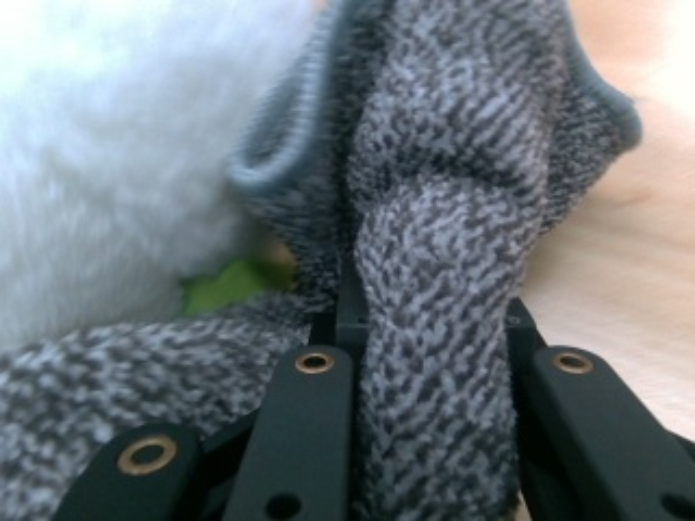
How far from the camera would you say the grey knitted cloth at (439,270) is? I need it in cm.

7.0

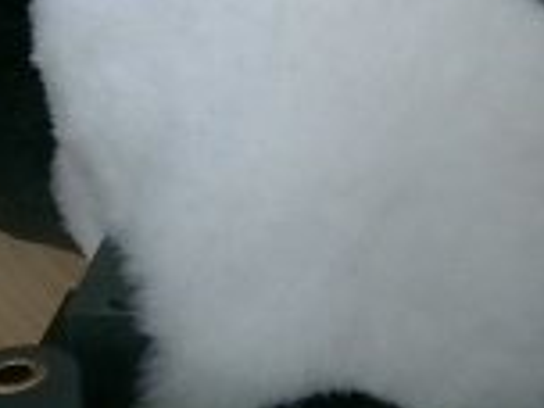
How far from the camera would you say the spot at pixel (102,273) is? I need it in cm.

8.1

